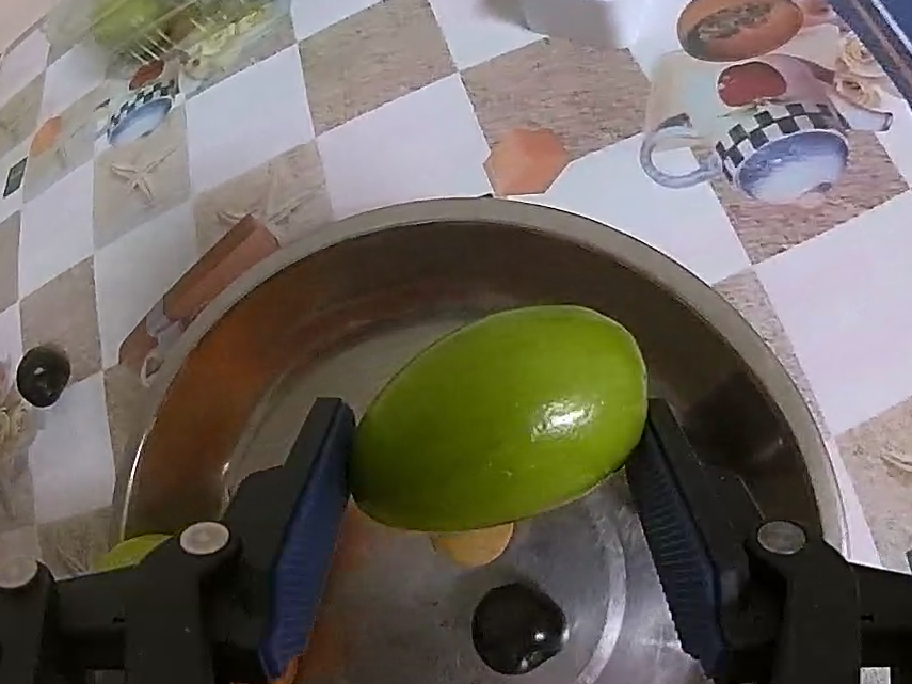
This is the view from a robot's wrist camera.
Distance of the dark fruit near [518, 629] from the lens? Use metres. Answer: Measured from the camera, the dark fruit near [518, 629] is 0.158 metres away.
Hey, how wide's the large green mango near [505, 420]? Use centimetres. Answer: The true width of the large green mango near [505, 420] is 3.4 centimetres.
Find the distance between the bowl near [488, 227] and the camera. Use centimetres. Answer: Relative to the camera, the bowl near [488, 227] sits at a depth of 19.8 centimetres.
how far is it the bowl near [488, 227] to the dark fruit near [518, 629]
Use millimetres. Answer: The estimated distance from the dark fruit near [518, 629] to the bowl near [488, 227] is 118 millimetres.
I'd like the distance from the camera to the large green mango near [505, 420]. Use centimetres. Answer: From where the picture was taken, the large green mango near [505, 420] is about 9.6 centimetres away.
